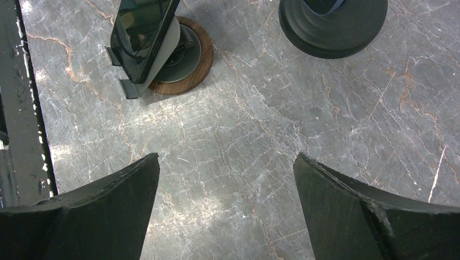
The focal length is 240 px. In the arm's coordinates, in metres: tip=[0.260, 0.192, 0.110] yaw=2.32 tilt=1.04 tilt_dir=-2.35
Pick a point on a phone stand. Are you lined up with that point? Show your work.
Phone stand: pixel (183, 62)
Going straight down, the gripper lands at: (232, 160)
Offset right in the picture ≈ -0.055 m
Offset up in the picture ≈ 0.106 m
Picture right, in the arm's axes = (cos(yaw), sin(yaw)) = (cos(2.32), sin(2.32)) = (-0.681, 0.732)
Picture up, in the arm's axes = (-sin(yaw), cos(yaw)) = (-0.732, -0.681)
Move = offset right × picture right + offset up × picture up = -0.055 × (-0.681, 0.732) + 0.106 × (-0.732, -0.681) = (-0.040, -0.112) m
Goal = tip + move = (0.260, 0.192) + (-0.040, -0.112) = (0.220, 0.080) m
Length of the move = √((-0.040)² + (-0.112)²) = 0.119 m
Lined up (within 0.02 m)? 0.119 ≥ 0.02, so no
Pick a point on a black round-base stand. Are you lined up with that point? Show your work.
Black round-base stand: pixel (331, 27)
Going straight down, the gripper lands at: (232, 160)
Offset right in the picture ≈ 0.103 m
Offset up in the picture ≈ 0.137 m
Picture right, in the arm's axes = (cos(yaw), sin(yaw)) = (cos(2.32), sin(2.32)) = (-0.681, 0.732)
Picture up, in the arm's axes = (-sin(yaw), cos(yaw)) = (-0.732, -0.681)
Move = offset right × picture right + offset up × picture up = 0.103 × (-0.681, 0.732) + 0.137 × (-0.732, -0.681) = (-0.170, -0.018) m
Goal = tip + move = (0.260, 0.192) + (-0.170, -0.018) = (0.090, 0.174) m
Length of the move = √((-0.170)² + (-0.018)²) = 0.171 m
Lined up (within 0.02 m)? 0.171 ≥ 0.02, so no
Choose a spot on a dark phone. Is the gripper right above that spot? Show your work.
Dark phone: pixel (144, 15)
Going straight down, the gripper lands at: (232, 160)
Offset right in the picture ≈ -0.077 m
Offset up in the picture ≈ 0.127 m
Picture right, in the arm's axes = (cos(yaw), sin(yaw)) = (cos(2.32), sin(2.32)) = (-0.681, 0.732)
Picture up, in the arm's axes = (-sin(yaw), cos(yaw)) = (-0.732, -0.681)
Move = offset right × picture right + offset up × picture up = -0.077 × (-0.681, 0.732) + 0.127 × (-0.732, -0.681) = (-0.041, -0.143) m
Goal = tip + move = (0.260, 0.192) + (-0.041, -0.143) = (0.219, 0.049) m
Length of the move = √((-0.041)² + (-0.143)²) = 0.149 m
Lined up (within 0.02 m)? 0.149 ≥ 0.02, so no
